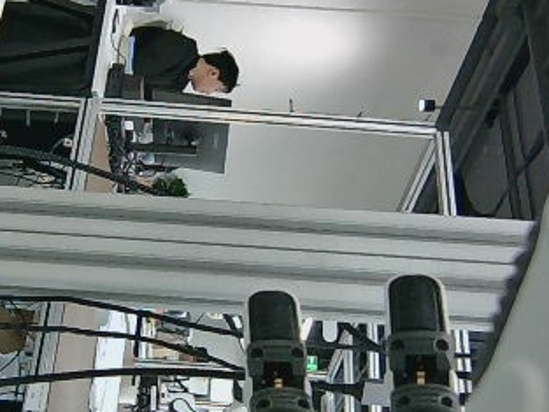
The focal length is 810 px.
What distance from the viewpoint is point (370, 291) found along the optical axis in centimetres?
46.8

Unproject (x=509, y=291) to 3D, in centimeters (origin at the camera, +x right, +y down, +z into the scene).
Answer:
(4.8, 1.8, 17.2)

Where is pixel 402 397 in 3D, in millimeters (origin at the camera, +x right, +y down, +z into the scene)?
(58, 88, 374)

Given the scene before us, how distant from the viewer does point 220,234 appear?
0.466 metres

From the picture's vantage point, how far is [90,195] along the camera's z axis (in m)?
0.474

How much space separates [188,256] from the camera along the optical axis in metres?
0.456

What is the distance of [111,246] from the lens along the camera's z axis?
0.455 metres

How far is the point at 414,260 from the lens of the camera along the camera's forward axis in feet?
1.553

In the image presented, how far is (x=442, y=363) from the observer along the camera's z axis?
387 mm

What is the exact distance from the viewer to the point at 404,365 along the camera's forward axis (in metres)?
0.391

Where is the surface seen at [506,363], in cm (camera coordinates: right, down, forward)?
(4.5, 3.1, 16.1)

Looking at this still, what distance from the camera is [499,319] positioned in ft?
0.563
